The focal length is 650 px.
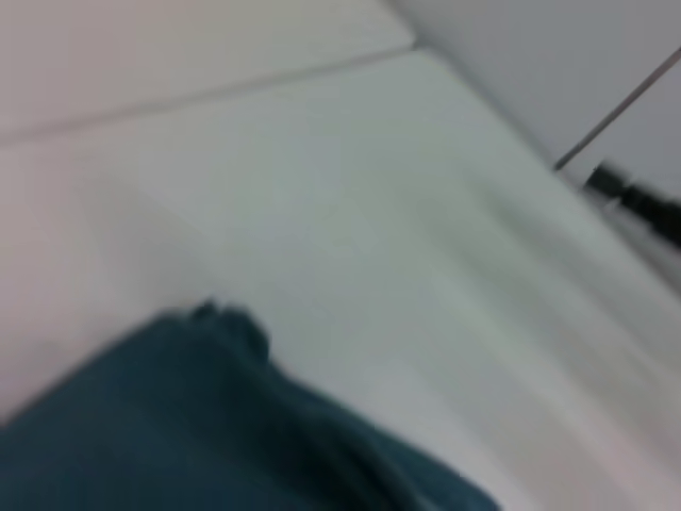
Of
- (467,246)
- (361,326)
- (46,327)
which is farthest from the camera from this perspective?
(467,246)

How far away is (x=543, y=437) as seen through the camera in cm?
40.1

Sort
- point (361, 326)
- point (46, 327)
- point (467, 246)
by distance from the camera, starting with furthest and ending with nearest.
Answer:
point (467, 246) > point (361, 326) > point (46, 327)

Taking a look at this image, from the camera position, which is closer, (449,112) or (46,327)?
(46,327)

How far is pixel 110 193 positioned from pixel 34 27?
0.13 metres

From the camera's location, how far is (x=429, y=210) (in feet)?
1.57

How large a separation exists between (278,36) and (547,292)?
11.29 inches

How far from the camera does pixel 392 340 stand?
0.39m

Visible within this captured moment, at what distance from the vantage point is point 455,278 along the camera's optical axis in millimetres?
448

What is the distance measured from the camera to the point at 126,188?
1.171 feet

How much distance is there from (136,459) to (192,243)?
12.4 centimetres

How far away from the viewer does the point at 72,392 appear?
27.9 cm

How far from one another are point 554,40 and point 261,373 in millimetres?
421

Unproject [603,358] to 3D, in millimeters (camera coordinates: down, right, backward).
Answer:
(72, 197, -476)

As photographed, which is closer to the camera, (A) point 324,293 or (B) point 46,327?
(B) point 46,327

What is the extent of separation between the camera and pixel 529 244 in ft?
1.69

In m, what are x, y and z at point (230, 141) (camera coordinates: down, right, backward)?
(-0.076, -0.066, -0.419)

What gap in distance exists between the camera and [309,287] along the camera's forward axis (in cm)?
37.9

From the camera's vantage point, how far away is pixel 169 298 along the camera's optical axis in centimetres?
33.0

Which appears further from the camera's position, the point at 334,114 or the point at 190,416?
the point at 334,114

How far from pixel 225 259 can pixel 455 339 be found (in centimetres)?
15.6

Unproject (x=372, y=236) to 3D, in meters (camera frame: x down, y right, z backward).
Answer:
(-0.015, 0.026, -0.431)

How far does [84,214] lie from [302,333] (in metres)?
0.13
